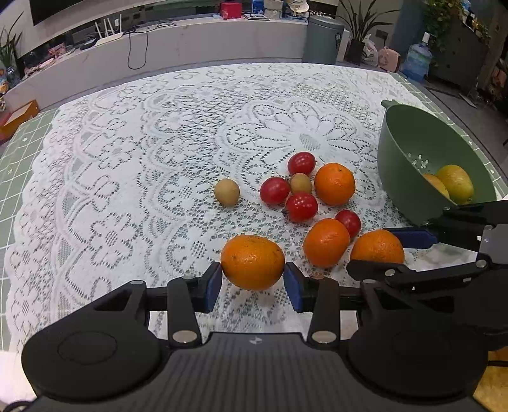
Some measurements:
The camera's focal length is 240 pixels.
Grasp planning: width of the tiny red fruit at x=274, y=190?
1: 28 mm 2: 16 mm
1
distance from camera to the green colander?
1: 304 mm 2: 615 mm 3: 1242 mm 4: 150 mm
1
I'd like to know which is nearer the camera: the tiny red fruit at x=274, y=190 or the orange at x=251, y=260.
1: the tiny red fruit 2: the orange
2
